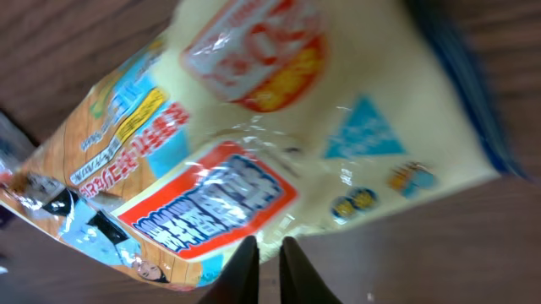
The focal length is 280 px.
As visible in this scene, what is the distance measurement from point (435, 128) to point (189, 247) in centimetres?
12.9

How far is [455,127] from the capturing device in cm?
9.6

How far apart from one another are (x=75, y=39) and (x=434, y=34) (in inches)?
5.65

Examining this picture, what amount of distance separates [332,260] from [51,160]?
0.179 meters

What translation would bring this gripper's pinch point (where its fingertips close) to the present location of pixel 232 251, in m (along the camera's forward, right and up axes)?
(0.050, -0.018, -0.018)

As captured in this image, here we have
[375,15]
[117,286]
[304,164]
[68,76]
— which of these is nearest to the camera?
[375,15]

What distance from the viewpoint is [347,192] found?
11.4 cm

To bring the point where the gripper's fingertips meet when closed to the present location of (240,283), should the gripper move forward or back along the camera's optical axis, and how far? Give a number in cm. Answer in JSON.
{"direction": "back", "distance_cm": 3.2}

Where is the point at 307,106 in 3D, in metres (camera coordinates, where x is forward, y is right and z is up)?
(0.095, 0.014, 0.015)

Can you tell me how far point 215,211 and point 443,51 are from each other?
111 mm

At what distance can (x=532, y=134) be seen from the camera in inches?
4.44

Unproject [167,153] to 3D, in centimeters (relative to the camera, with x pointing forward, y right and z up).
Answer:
(11.2, -4.1, -0.1)

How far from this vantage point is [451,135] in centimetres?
9.7

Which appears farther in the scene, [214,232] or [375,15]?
[214,232]

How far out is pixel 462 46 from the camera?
96 millimetres

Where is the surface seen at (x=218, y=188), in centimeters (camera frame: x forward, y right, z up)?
(11.9, -2.2, -1.7)

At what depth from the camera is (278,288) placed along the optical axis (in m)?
0.234

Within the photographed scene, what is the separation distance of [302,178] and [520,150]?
96 mm

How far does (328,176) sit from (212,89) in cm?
5.7

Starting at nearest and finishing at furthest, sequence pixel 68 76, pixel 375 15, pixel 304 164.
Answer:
pixel 375 15 → pixel 304 164 → pixel 68 76

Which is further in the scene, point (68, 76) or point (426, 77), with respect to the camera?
point (68, 76)

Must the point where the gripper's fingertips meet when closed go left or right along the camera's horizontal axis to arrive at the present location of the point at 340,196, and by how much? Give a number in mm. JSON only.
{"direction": "right", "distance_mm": 31}

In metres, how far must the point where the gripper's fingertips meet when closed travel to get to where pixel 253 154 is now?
0.036

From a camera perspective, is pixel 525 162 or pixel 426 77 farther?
pixel 525 162

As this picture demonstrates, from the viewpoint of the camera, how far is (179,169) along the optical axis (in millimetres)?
116

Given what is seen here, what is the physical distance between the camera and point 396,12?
87 millimetres

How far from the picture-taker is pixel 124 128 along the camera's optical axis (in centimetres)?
11.1
